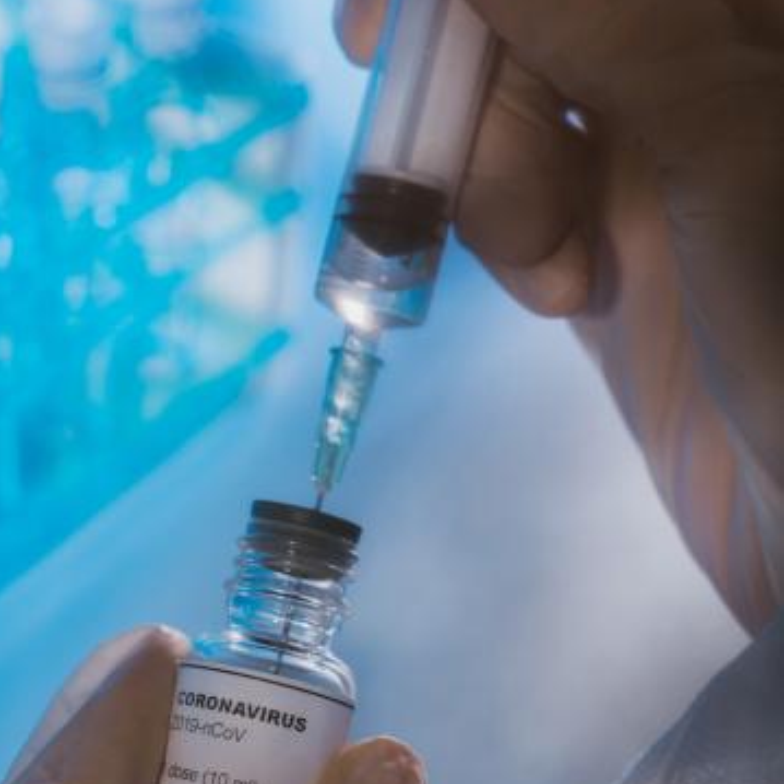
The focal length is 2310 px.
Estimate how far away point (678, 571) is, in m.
0.376
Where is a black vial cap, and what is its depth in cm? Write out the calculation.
Location: (302, 540)
Endpoints: (250, 523), (354, 555)
Size in pixels = sqrt((354 - 250)^2 + (555 - 523)^2) = 109 px
True size: about 1.4 cm
Distance from the camera = focal length * true size / size in pixels = 2310 * 1.4 / 109 = 29.7 cm
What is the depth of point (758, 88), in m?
0.307
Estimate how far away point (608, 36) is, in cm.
30.9
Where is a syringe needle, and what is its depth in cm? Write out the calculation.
Location: (343, 407)
Endpoints: (317, 507), (361, 335)
Size in pixels = sqrt((361 - 317)^2 + (507 - 335)^2) = 178 px
True size: about 2.4 cm
Distance from the camera = focal length * true size / size in pixels = 2310 * 2.4 / 178 = 31.1 cm
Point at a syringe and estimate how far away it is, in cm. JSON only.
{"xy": [400, 177], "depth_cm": 31.9}
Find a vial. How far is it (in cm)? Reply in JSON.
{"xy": [258, 697], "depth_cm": 28.1}
